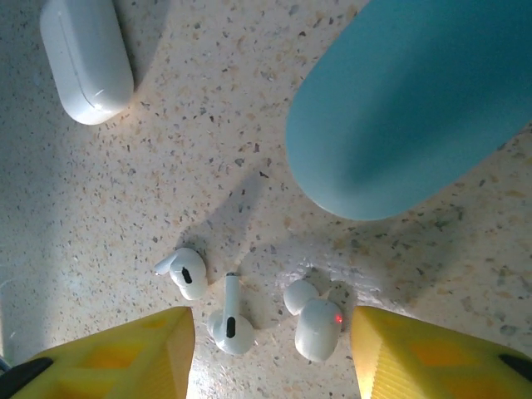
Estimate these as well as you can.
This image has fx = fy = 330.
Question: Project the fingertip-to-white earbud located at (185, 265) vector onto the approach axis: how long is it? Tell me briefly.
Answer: Roughly 4.2 centimeters ahead of the tips.

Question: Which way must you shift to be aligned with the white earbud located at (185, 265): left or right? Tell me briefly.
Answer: Left, no doubt.

